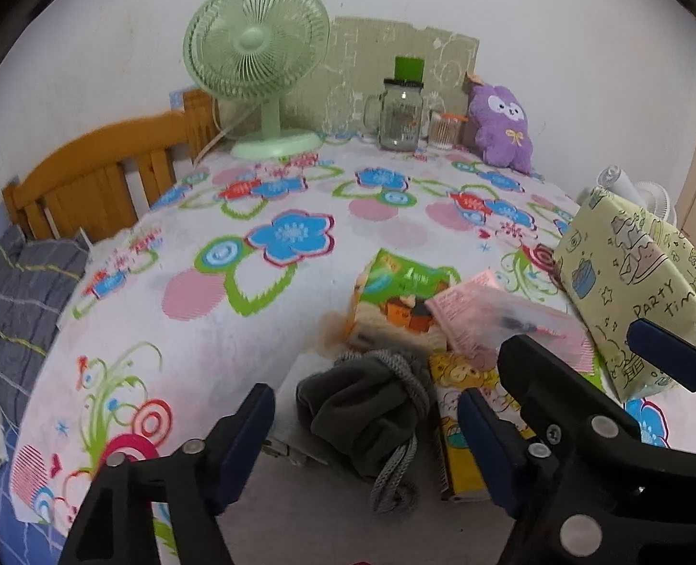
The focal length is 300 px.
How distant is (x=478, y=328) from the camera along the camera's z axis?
14.9 centimetres

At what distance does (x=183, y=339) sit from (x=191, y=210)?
0.678 feet

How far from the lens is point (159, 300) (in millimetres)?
201

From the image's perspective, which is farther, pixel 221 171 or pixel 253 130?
pixel 253 130

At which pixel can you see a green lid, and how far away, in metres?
[409,69], 0.406 metres

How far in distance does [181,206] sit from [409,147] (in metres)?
0.391

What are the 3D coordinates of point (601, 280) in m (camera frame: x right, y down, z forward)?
(0.197, -0.008, 0.168)

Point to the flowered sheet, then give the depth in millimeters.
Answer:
[246,311], 195 millimeters

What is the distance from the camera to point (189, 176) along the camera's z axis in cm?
41.4

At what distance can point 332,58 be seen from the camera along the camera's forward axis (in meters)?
0.488

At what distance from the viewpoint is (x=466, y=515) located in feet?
0.318

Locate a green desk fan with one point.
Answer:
(256, 62)

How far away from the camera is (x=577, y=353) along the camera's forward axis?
0.508 ft

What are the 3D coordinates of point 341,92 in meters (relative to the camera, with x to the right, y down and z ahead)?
(-0.019, -0.410, 0.541)

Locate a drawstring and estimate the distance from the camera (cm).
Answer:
(416, 391), 11.5 cm

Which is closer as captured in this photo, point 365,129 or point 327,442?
point 327,442

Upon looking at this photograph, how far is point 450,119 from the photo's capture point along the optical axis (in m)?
0.495

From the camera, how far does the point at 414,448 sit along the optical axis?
0.101 m

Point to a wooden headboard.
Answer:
[98,181]

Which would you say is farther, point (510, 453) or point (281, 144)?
point (281, 144)

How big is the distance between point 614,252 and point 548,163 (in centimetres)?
66.7

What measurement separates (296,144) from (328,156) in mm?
67
